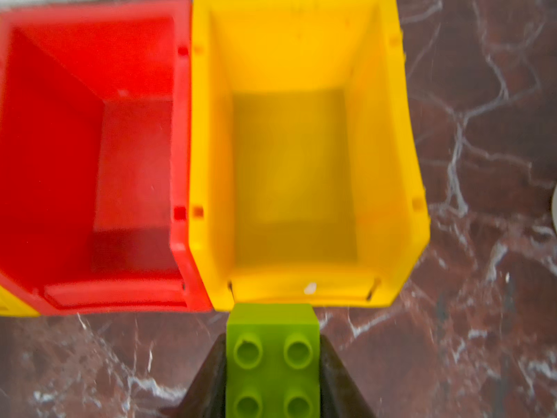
Does the lime green lego at (x=272, y=365) appear deeper in the image than the point at (x=137, y=113)?

no

Find the distance between the point at (x=202, y=256) and the camera. Report lengths in inches. No need to be exact. Digits only.

5

Quick sanity check: the point at (x=221, y=371) more than 5 inches out from the camera?

no

Tell me the distance from the viewpoint to the point at (x=193, y=160). Report lengths in inches. No need to be exact. Digits only.

5

Compared with the point at (x=251, y=378), is the point at (x=496, y=160) closer to the camera?

no

